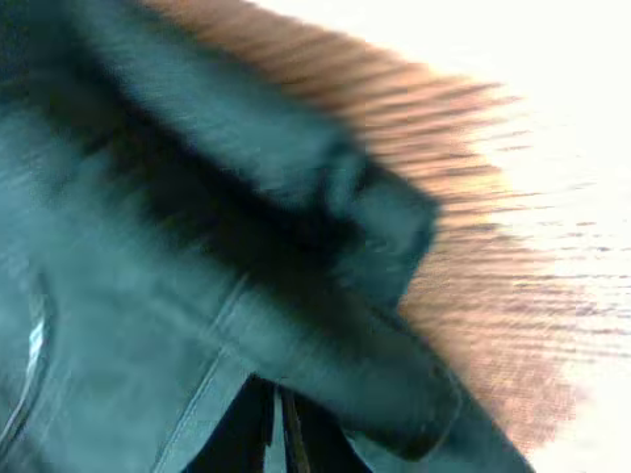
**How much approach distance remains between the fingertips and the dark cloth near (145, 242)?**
29 millimetres

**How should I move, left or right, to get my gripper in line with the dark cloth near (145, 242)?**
left

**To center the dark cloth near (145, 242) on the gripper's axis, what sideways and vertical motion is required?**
left by 35 millimetres, up by 23 millimetres

